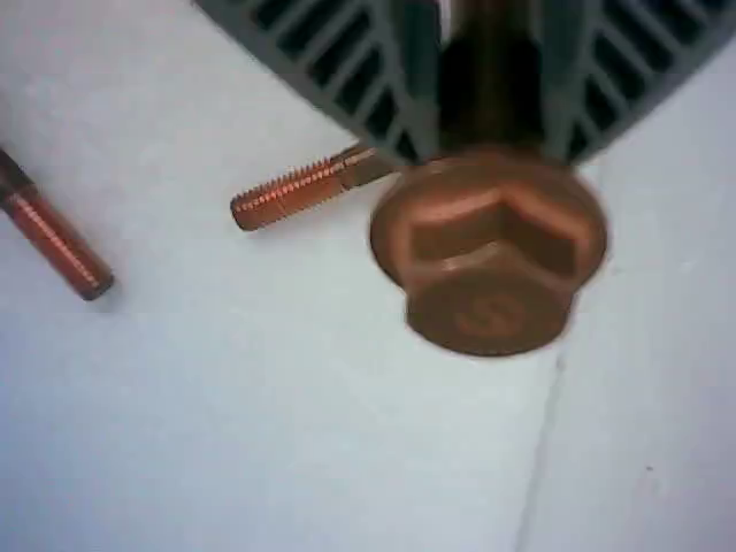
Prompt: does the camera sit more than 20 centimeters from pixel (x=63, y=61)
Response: yes

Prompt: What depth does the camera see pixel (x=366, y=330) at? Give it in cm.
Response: 26.9 centimeters

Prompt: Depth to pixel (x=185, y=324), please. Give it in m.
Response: 0.267 meters

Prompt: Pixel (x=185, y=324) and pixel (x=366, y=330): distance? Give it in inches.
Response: 3.6 inches

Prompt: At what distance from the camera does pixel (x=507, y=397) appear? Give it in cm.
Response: 27.3 centimeters

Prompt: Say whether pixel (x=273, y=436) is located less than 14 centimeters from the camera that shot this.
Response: no

